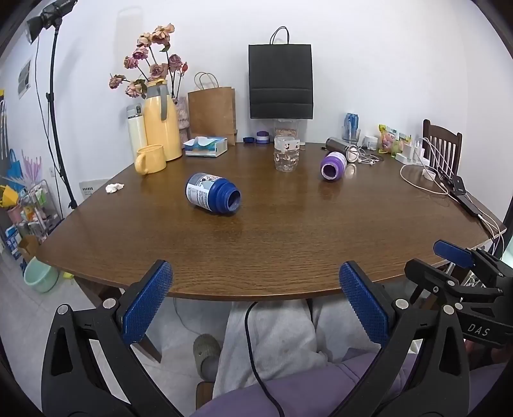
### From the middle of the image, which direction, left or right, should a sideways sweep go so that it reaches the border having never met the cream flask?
right

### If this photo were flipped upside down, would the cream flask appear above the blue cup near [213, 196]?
no

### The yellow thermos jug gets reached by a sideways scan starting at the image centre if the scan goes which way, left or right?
left

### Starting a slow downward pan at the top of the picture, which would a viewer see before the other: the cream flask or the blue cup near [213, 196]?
the cream flask

